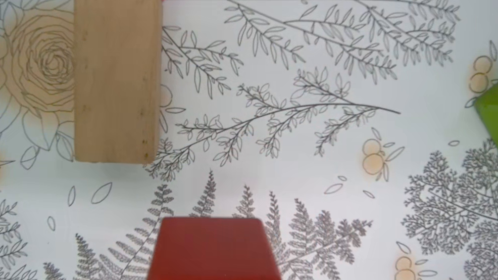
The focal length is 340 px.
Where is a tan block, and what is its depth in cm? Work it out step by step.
Location: (115, 9)
Edges: (75, 71), (159, 71)
Span in the image = 159 - 75 = 84 px
True span ≈ 3.0 cm
Distance from the camera = focal length × true span / span in the image = 340 × 3.0 / 84 = 12.1 cm
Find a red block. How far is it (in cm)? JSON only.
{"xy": [212, 278], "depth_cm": 6.9}
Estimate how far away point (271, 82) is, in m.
0.155
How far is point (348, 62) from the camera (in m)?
0.156
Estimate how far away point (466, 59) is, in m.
0.160
